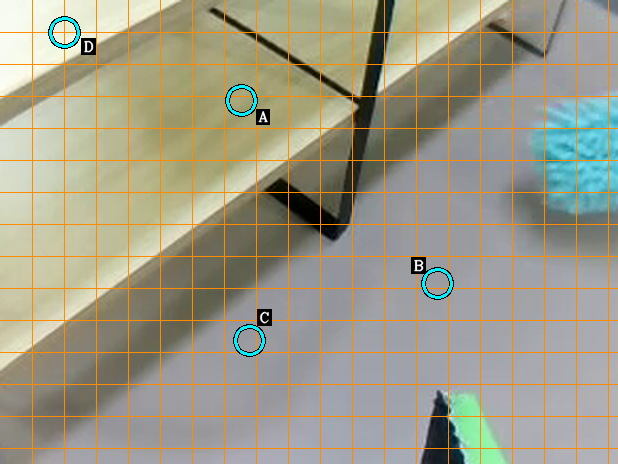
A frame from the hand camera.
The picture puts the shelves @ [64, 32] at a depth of 0.33 metres.
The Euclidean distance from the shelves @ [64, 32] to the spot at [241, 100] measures 0.26 metres.
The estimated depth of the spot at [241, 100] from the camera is 0.58 metres.
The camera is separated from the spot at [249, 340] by 0.63 metres.
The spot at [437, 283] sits 0.69 metres from the camera.
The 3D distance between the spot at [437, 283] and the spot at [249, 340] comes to 0.18 metres.
